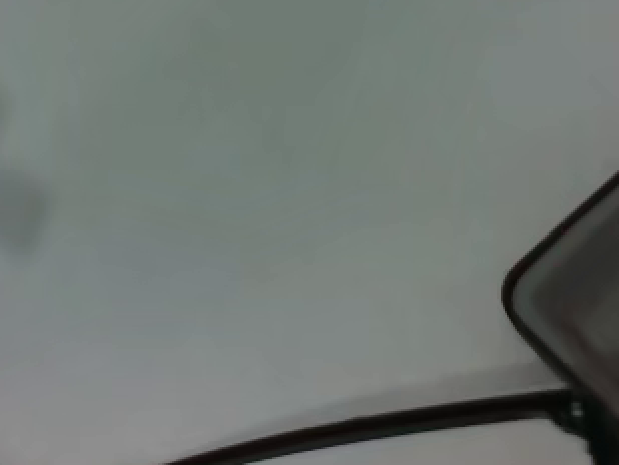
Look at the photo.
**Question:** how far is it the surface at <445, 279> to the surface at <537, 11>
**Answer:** 6.1 cm

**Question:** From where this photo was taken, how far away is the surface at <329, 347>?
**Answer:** 25.8 cm

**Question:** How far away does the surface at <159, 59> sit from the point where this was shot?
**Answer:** 29.1 cm

